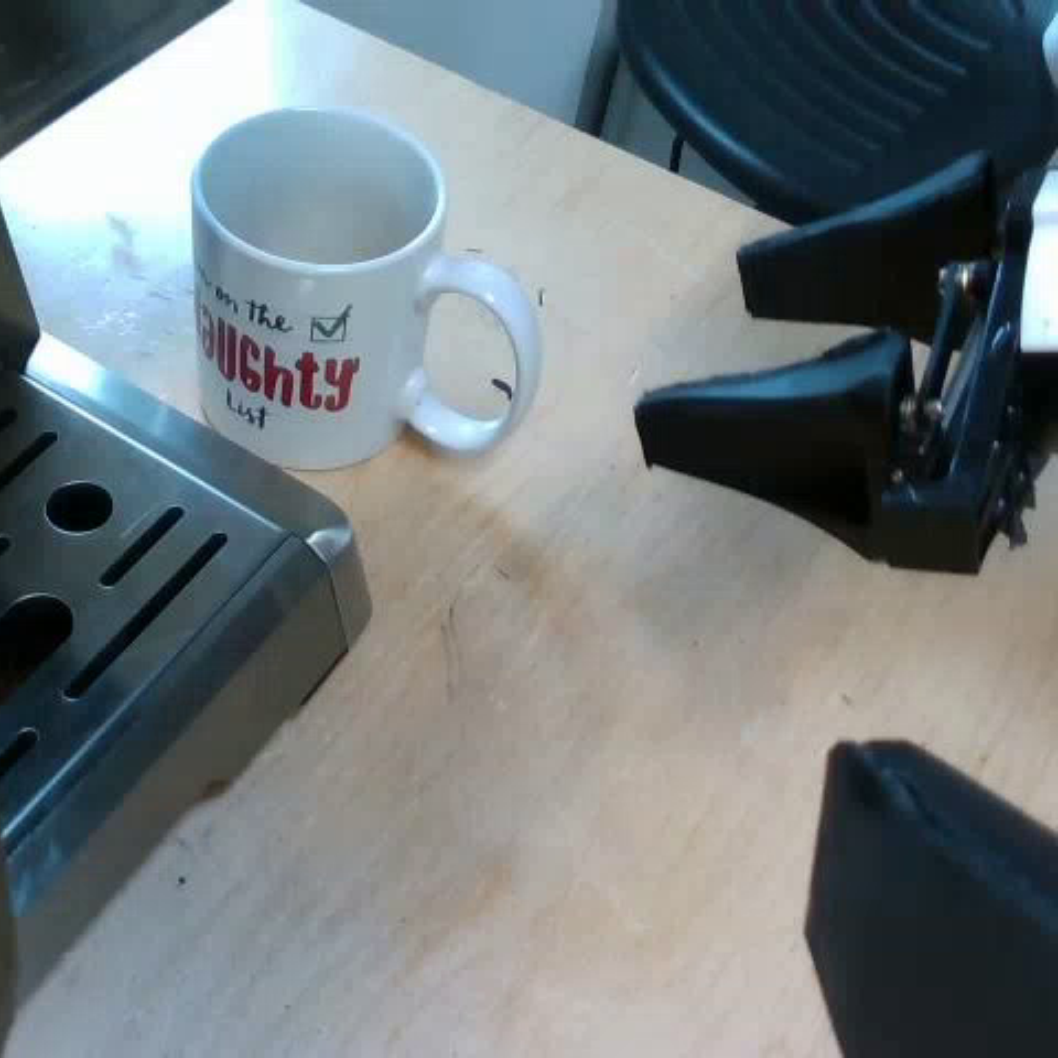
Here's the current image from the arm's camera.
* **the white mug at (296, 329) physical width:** 10.1 centimeters
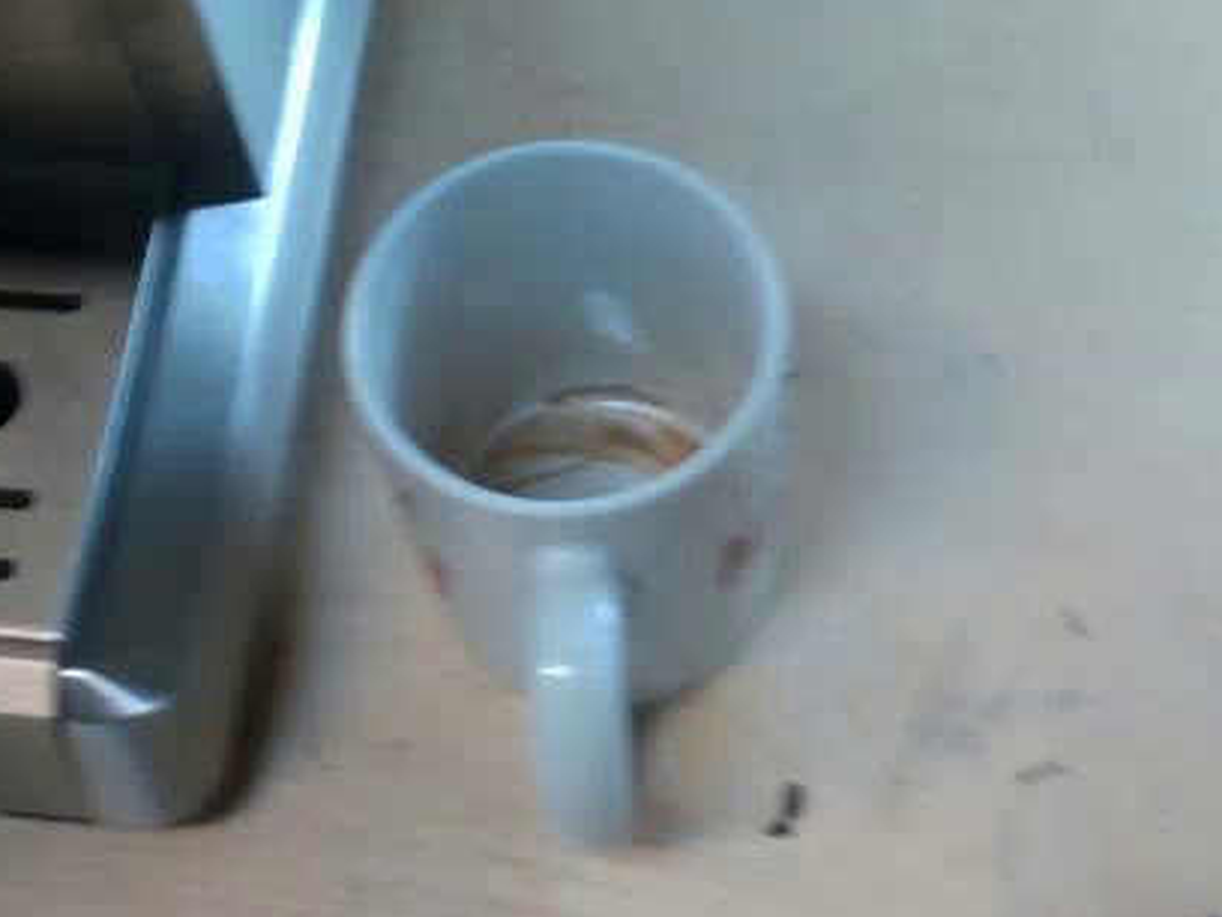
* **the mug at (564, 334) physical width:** 7.9 centimeters
